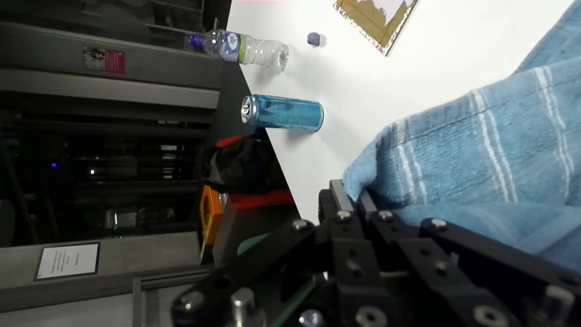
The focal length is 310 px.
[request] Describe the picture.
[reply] A black gripper reaches a blue cloth with white stripes on a white table, with a drink can, a clear bottle and a small dark cap nearby, and glass panels in the background.
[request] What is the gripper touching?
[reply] A blue striped cloth
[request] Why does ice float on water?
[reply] Ice floats because water expands as it freezes, making it less dense than liquid water.
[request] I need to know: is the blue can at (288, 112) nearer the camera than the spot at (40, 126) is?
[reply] Yes
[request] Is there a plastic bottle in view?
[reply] Yes, a clear plastic bottle is lying near the top of the picture.
